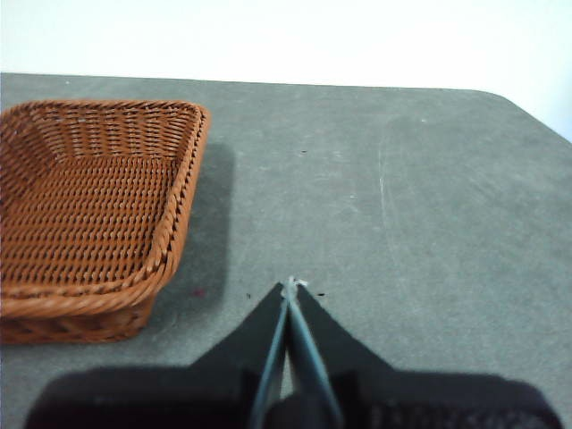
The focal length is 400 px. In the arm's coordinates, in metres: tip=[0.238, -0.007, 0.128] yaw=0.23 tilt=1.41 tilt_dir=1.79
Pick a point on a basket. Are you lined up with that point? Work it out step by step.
Basket: pixel (94, 296)
Going straight down, the gripper lands: below the image
Gap right in the image ~ -0.099 m
Gap up in the image ~ 0.066 m
Image right, in the arm's axes = (cos(yaw), sin(yaw)) = (cos(0.23), sin(0.23)) = (0.974, 0.228)
Image up, in the arm's axes = (-sin(yaw), cos(yaw)) = (-0.228, 0.974)
Move = gap right * image right + gap up * image up = -0.099 * (0.974, 0.228) + 0.066 * (-0.228, 0.974) = (-0.111, 0.042) m
Target = tip + move = (0.238, -0.007) + (-0.111, 0.042) = (0.127, 0.035) m
Length of the move = sqrt((-0.111)**2 + 0.042**2) = 0.119 m
Lined up (within 0.02 m)? 0.119 >= 0.02, so no
